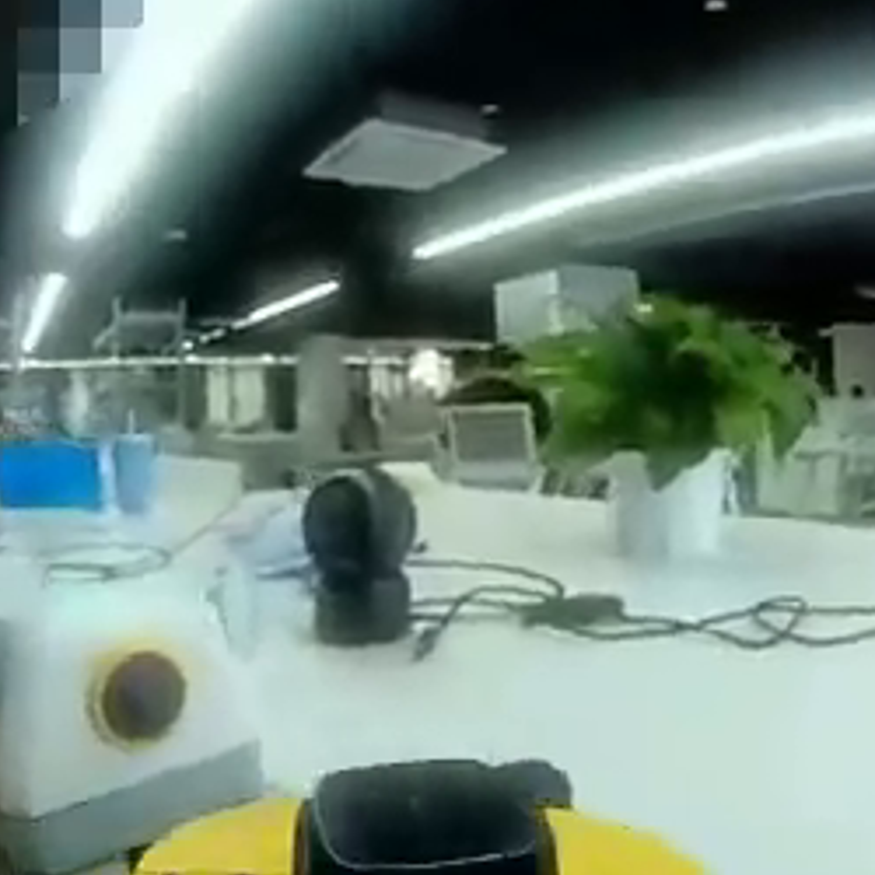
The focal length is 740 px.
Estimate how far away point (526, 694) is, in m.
0.47
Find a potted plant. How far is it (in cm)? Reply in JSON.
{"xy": [659, 390], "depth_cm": 80.6}
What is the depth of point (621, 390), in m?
0.83
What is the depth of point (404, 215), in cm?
507.4
